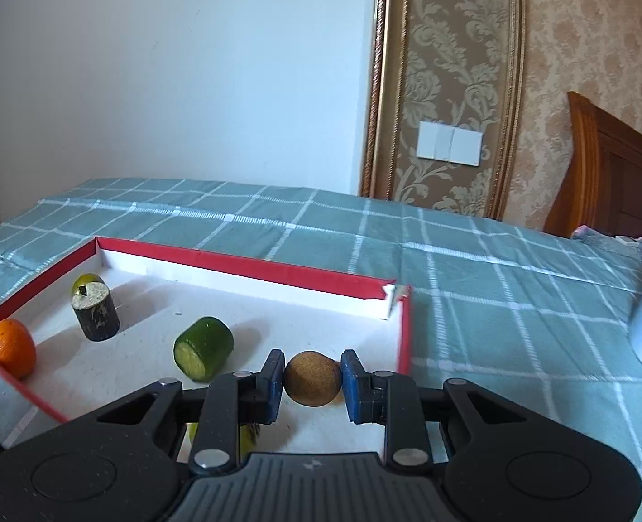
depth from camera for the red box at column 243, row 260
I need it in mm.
280
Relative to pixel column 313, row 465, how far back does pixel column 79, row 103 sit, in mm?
631
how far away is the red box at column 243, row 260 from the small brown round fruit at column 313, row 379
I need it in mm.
174
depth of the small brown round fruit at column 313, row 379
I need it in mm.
123
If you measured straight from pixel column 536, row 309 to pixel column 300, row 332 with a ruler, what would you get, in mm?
249
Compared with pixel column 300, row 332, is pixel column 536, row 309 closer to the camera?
nope
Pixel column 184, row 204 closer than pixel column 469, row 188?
yep
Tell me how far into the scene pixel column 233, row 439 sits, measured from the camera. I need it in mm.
61
